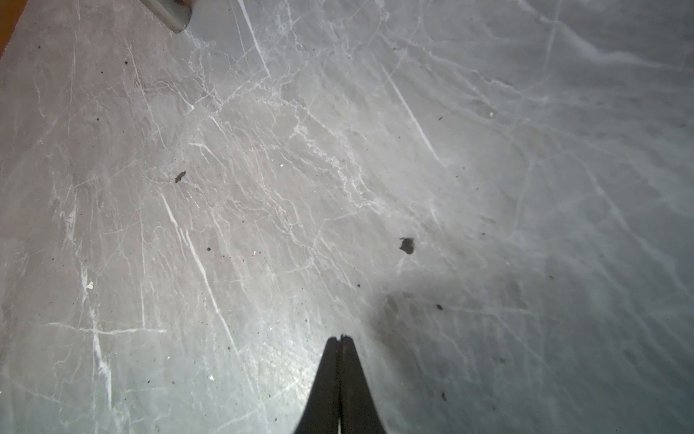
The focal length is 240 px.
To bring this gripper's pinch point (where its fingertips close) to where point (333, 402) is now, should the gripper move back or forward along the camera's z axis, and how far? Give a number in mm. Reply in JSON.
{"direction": "back", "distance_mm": 31}

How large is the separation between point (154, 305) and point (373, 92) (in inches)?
7.55

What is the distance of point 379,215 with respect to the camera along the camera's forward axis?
12.5 cm

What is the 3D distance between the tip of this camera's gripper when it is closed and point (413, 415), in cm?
4.7

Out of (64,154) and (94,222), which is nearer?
(94,222)

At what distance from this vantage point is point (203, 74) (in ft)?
0.633

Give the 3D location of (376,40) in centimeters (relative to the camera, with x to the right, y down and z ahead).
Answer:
(2.3, -9.5, 14.6)

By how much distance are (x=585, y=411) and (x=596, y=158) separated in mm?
90

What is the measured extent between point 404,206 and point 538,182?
0.057 meters

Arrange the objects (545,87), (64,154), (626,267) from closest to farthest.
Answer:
(626,267), (545,87), (64,154)

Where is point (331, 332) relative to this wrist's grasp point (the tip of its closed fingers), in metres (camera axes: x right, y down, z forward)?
(-0.002, 0.007, 0.028)

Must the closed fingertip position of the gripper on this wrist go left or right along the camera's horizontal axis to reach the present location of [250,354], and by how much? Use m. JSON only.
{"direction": "left", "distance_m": 0.048}

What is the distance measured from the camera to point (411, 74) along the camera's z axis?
13.4 centimetres

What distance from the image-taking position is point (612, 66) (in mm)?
104

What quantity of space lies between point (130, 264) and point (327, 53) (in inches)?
7.83

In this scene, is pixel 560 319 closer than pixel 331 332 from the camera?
Yes

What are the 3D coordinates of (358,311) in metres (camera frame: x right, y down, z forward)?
(0.010, 0.047, 0.119)

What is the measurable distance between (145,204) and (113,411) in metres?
0.130

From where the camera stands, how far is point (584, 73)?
10.7cm

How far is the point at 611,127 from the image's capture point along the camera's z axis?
10.0 centimetres

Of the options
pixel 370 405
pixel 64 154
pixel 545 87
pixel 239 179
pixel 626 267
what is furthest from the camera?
pixel 64 154

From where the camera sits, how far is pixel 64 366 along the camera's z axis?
0.601 feet

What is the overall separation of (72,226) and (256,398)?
22.5cm

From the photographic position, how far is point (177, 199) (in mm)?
176

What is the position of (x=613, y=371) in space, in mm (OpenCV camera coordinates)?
(98, 54, 87)

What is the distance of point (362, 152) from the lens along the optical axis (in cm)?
13.5

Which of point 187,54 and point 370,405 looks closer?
point 370,405
